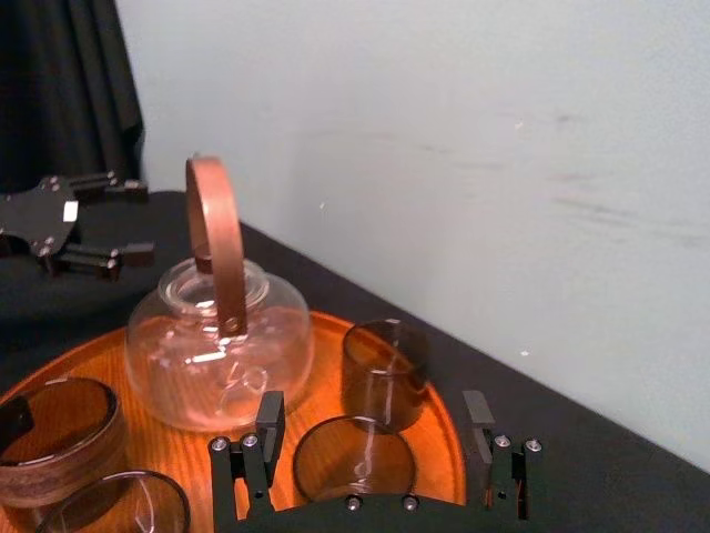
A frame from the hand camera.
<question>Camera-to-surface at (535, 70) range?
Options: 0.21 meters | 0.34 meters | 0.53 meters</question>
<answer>0.34 meters</answer>
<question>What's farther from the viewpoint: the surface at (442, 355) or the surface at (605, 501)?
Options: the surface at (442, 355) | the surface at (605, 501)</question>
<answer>the surface at (442, 355)</answer>
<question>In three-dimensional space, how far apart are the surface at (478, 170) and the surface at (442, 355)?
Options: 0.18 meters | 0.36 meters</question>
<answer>0.18 meters</answer>
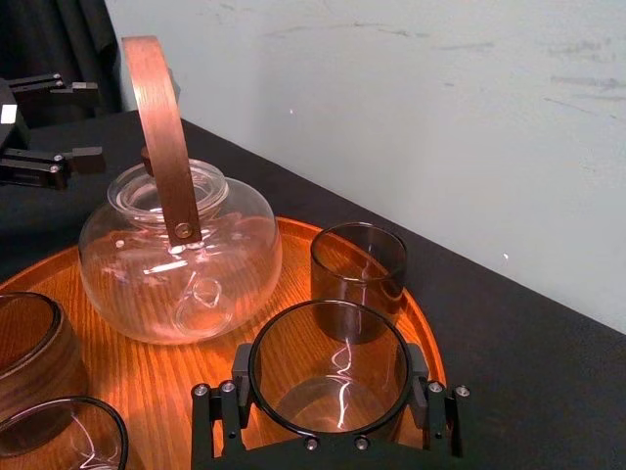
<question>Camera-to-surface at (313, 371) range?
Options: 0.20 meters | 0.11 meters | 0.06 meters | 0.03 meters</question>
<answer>0.20 meters</answer>
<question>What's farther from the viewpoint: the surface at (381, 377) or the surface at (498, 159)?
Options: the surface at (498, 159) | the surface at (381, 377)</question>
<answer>the surface at (498, 159)</answer>
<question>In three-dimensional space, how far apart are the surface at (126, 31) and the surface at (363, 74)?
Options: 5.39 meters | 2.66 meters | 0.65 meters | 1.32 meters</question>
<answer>0.65 meters</answer>
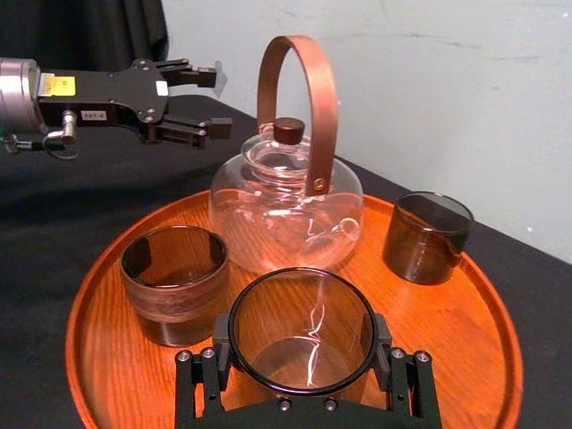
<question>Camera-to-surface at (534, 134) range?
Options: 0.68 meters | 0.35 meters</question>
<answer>0.35 meters</answer>
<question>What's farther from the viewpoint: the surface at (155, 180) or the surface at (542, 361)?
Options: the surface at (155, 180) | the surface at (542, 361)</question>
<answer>the surface at (155, 180)</answer>
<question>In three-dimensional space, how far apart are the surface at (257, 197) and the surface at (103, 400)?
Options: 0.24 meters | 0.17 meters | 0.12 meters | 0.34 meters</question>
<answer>0.17 meters</answer>
